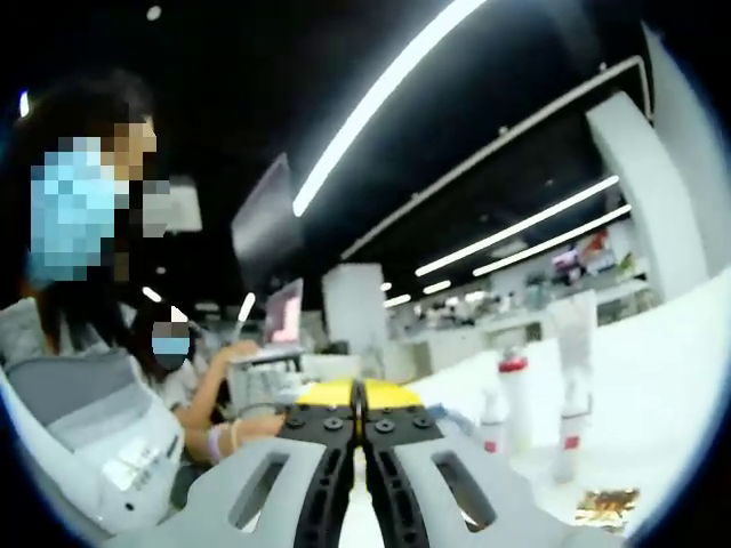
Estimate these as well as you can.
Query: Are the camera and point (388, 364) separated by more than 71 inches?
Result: Yep
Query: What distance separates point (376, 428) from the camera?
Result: It's 6.6 centimeters away.
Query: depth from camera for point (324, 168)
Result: Looks like 232.6 centimeters.
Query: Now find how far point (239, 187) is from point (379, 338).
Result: They're about 348.6 centimeters apart.
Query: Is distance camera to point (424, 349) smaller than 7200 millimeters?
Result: Yep
